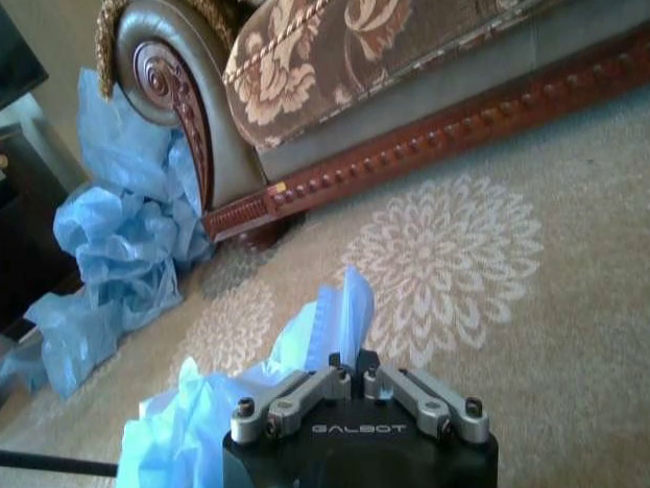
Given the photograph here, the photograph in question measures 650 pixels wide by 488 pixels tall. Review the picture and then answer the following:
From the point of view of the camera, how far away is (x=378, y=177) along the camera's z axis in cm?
84.9

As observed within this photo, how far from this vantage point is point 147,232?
3.800ft

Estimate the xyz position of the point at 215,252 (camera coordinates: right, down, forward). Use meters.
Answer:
(-0.405, 0.025, 1.258)

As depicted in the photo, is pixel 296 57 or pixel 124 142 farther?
pixel 124 142

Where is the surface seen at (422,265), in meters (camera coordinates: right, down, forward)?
(0.208, 0.034, 0.722)

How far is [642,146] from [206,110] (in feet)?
3.142

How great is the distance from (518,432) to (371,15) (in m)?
0.567

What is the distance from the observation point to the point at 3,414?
49.01 inches

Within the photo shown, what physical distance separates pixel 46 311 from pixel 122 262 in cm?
27.7

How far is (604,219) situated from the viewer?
22.87 inches

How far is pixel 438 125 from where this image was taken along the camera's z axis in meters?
0.755

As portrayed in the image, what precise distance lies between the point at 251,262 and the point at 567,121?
0.893 metres

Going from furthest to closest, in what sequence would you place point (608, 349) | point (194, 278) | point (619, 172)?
point (194, 278)
point (619, 172)
point (608, 349)

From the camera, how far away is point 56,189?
1942 mm

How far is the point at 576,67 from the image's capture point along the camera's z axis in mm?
642

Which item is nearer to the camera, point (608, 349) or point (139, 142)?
point (608, 349)

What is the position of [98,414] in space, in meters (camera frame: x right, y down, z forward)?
(-0.633, 0.358, 0.943)

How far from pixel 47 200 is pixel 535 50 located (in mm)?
2215

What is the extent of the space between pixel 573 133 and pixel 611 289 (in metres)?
0.362

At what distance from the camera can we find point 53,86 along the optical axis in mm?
1925

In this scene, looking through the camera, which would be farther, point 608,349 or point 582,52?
point 582,52

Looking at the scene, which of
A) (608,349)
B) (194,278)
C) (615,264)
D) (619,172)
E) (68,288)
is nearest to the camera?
(608,349)

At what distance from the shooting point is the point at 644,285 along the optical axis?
0.483 metres
